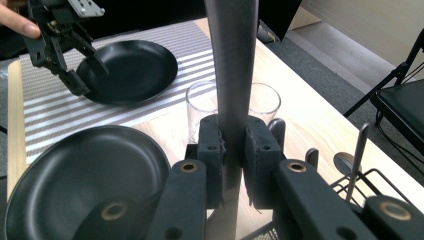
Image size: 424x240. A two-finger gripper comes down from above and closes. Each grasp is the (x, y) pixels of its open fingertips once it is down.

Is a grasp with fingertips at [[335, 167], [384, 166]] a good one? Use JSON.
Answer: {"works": false, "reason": "misses"}

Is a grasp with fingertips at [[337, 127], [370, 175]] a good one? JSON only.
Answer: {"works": true}

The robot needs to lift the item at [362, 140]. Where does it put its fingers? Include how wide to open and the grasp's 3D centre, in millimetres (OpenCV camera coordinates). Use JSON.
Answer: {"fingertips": [[334, 160], [374, 144]], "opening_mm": 54, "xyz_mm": [147, 34, 220]}

